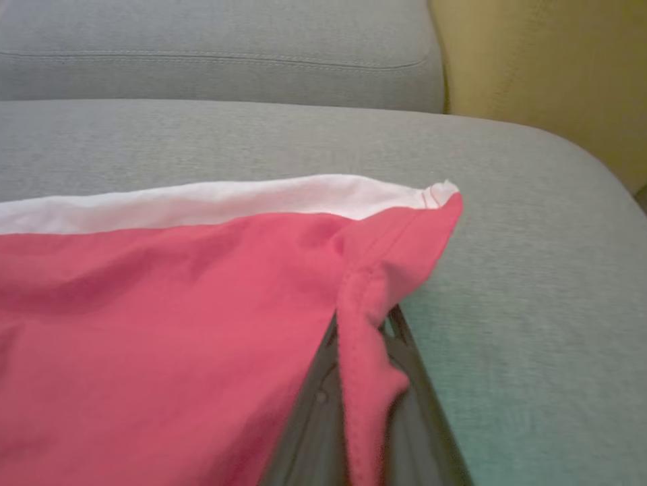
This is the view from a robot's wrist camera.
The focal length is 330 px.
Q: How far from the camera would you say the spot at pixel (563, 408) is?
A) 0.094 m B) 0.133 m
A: B
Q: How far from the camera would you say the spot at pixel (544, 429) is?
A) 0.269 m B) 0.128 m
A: B
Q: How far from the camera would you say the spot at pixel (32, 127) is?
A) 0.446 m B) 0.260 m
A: B
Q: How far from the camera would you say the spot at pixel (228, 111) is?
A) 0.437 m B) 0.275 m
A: B
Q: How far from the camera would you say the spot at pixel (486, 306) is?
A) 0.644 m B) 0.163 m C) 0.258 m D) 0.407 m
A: B
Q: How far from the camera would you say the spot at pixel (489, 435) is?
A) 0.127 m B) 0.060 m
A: A
